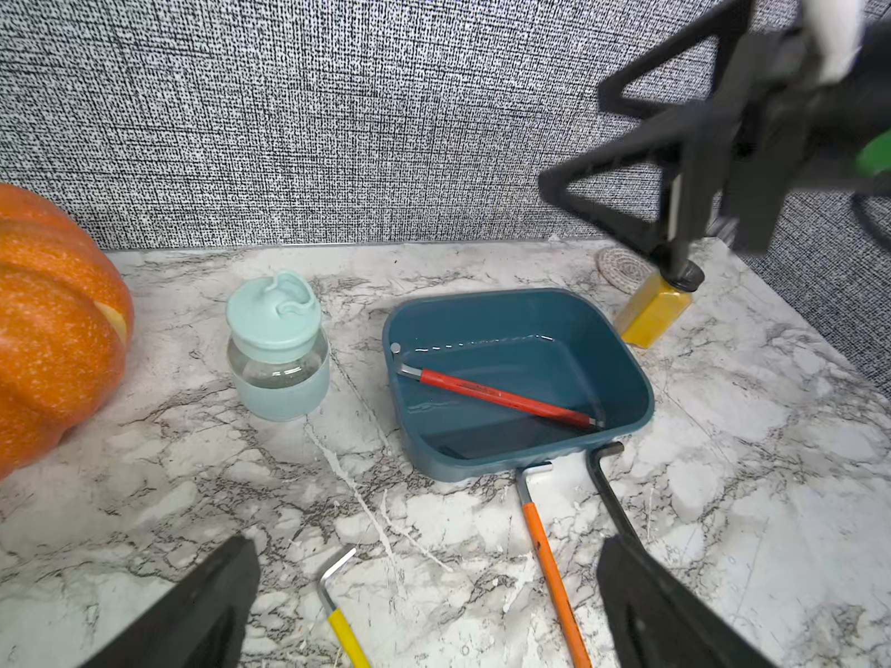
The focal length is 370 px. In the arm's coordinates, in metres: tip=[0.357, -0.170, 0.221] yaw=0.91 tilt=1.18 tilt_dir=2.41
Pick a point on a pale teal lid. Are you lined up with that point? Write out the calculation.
Pale teal lid: at (274, 309)
Spot straight below the gripper: (362, 633)
Gap right in the image ≈ -0.088 m
Gap up in the image ≈ 0.165 m
Image right, in the arm's axes = (cos(yaw), sin(yaw)) = (cos(0.91), sin(0.91)) = (0.614, 0.790)
Image up, in the arm's axes = (-sin(yaw), cos(yaw)) = (-0.790, 0.614)
Move = gap right × image right + gap up × image up = -0.088 × (0.614, 0.790) + 0.165 × (-0.790, 0.614) = (-0.184, 0.032) m
New position = tip + move = (0.357, -0.170) + (-0.184, 0.032) = (0.173, -0.138) m
Distance to move = √((-0.184)² + 0.032²) = 0.187 m
Lined up (within 0.02 m)? 0.187 ≥ 0.02, so no
